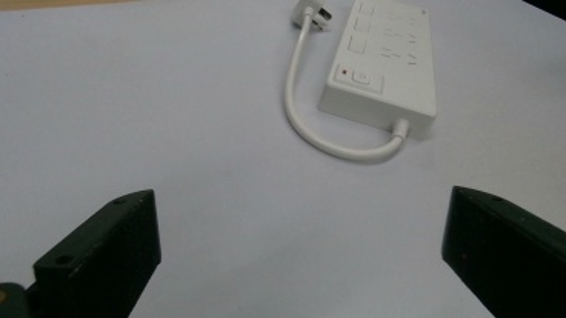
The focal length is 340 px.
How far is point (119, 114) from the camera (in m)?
0.235
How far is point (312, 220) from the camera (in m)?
0.198
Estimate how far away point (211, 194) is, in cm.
20.0
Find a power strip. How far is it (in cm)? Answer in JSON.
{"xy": [380, 88], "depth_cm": 25.5}
